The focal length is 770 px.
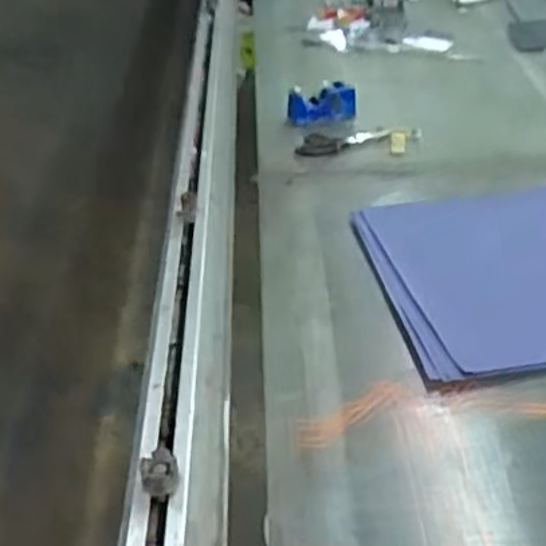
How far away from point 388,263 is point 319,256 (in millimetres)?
98

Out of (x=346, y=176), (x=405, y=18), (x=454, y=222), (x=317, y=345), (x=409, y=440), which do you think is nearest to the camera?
(x=409, y=440)

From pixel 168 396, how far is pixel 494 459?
1.224 ft

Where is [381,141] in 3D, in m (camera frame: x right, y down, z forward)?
(0.191, -0.231, 1.349)

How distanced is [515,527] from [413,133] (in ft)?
2.579

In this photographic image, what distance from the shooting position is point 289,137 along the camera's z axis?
1442mm

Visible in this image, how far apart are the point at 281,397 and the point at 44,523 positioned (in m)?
1.144

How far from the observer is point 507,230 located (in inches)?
43.64

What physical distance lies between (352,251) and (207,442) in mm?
357

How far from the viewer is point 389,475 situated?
0.801 meters

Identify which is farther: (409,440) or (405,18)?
(405,18)

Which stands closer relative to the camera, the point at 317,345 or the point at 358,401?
the point at 358,401

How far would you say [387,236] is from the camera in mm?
1132

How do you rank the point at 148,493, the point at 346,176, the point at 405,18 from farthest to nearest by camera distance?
the point at 405,18 > the point at 346,176 > the point at 148,493

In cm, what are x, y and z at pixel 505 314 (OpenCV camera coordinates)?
(31.0, 5.6, 101.2)

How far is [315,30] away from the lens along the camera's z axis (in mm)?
1814

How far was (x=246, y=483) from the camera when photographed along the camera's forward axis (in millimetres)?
1778

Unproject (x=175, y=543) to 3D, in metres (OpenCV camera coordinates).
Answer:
(-0.088, 0.246, 0.708)

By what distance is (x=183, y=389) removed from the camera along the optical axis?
0.872 m

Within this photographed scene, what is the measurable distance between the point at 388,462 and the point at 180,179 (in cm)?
65.0

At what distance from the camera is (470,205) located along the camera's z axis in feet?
3.887

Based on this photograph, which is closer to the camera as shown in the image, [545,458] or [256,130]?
[545,458]

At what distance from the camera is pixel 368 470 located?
80.7 cm
